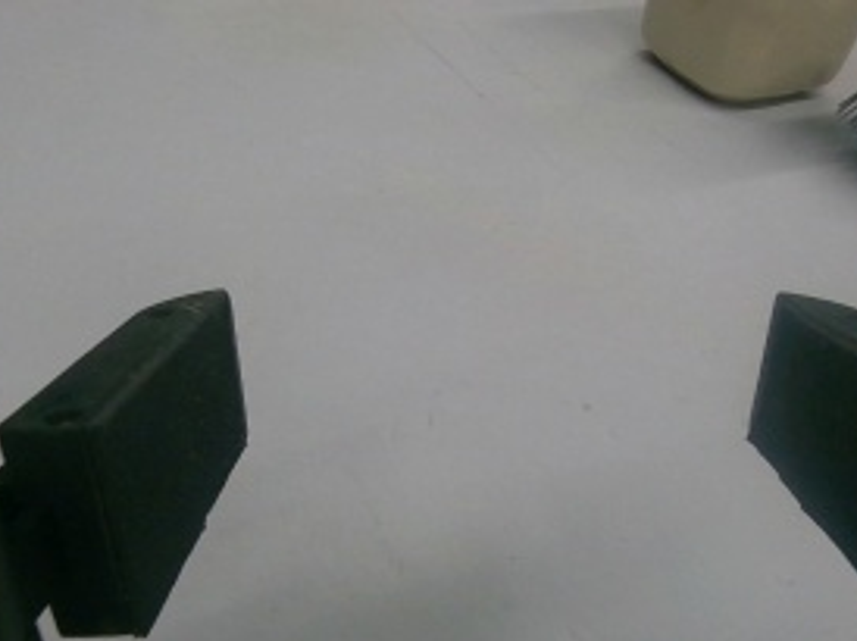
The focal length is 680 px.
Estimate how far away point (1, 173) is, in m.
0.223
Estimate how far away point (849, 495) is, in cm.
8.4
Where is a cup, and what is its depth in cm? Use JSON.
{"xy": [749, 45], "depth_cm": 28.9}
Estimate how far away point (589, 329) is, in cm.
19.9
